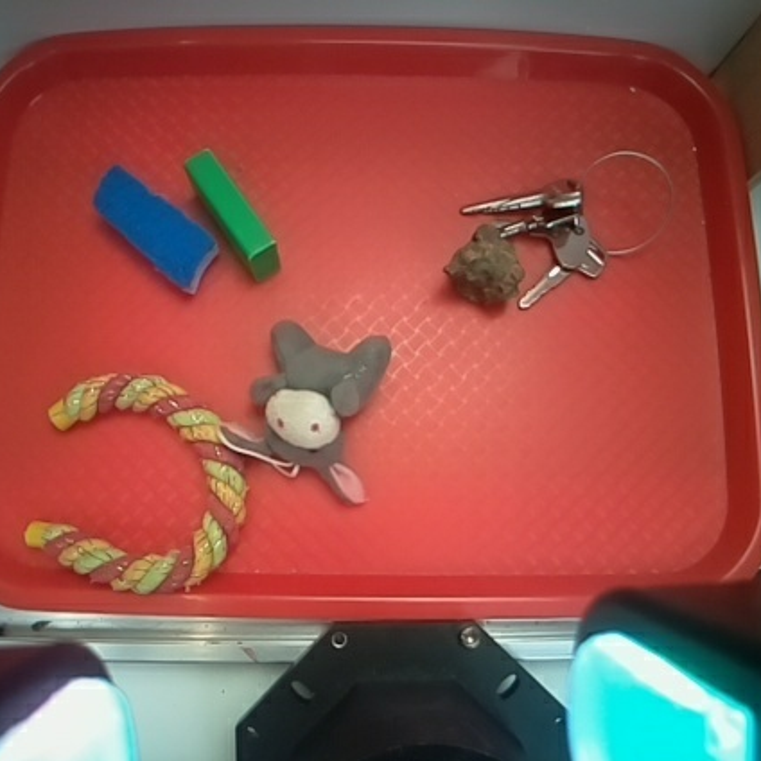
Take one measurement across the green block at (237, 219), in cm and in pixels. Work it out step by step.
Physical size ≈ 6.8 cm
Endpoints: (194, 155), (274, 274)
Size in pixels = √((274 - 194)² + (274 - 155)²) = 143 px
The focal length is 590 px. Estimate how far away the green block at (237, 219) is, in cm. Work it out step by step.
Distance from the camera = focal length × physical size / size in pixels = 590 × 6.8 / 143 = 28.1 cm
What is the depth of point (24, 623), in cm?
29.0
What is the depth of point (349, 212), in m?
0.306
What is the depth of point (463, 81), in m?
0.316
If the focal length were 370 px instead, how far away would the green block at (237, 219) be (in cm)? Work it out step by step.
Distance from the camera = focal length × physical size / size in pixels = 370 × 6.8 / 143 = 17.6 cm
